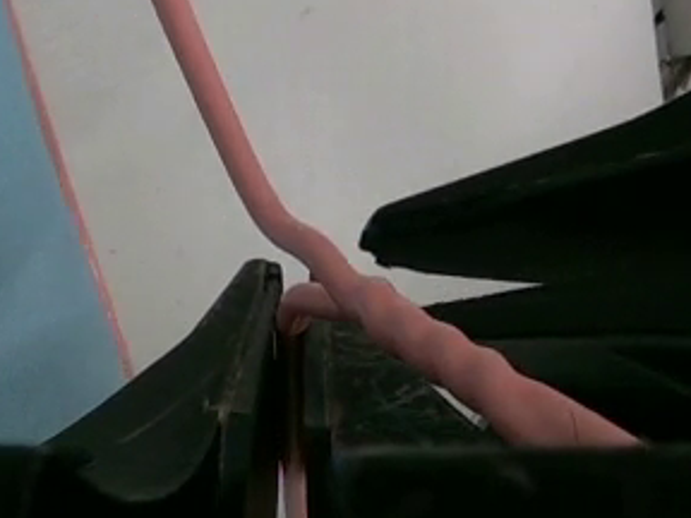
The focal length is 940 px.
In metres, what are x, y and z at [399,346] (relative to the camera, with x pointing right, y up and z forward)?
(0.006, -0.010, 0.107)

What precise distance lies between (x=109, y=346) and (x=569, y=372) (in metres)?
0.119

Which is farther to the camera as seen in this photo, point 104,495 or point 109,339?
point 109,339

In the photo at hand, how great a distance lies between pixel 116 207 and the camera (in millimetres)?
216

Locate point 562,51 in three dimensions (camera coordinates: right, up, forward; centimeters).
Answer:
(9.6, 9.1, 40.8)

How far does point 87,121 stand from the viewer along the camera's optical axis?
0.676ft

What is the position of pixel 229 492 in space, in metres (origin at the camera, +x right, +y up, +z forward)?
(-0.009, -0.018, 0.076)

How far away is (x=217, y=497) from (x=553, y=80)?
1.179ft

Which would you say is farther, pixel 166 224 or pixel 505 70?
pixel 505 70

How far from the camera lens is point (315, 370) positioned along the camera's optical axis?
10.1 cm

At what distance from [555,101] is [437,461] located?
39.0cm

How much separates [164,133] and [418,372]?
0.142m

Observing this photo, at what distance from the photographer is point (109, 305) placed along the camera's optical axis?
216 mm

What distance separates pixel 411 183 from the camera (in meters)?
0.318

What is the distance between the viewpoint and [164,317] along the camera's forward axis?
0.232 m

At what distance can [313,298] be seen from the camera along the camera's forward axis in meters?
0.126

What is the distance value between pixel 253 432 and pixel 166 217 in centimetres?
14.4

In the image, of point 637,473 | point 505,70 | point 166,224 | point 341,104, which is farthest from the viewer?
point 505,70

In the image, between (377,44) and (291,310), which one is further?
(377,44)

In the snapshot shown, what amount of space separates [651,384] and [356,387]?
4.9 cm

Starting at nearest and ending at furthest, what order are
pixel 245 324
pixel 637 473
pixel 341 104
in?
1. pixel 637 473
2. pixel 245 324
3. pixel 341 104

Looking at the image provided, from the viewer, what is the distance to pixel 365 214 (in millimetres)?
297

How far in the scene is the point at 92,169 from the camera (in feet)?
0.684
